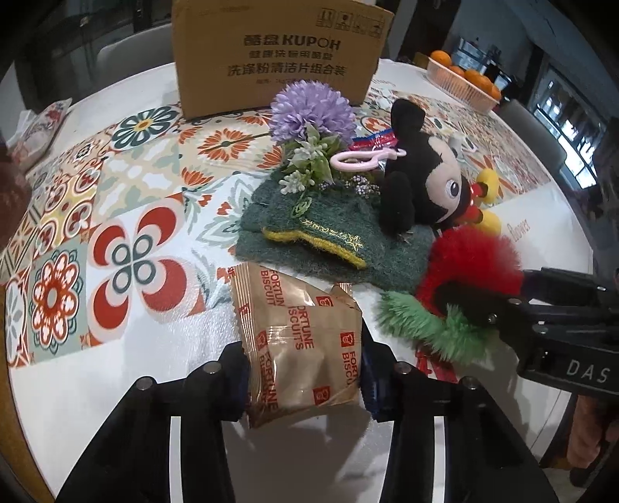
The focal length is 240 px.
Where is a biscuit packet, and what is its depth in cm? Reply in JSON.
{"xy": [302, 341], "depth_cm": 7.9}
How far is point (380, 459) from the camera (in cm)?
10.1
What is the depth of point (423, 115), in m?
0.123
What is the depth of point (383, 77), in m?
0.386
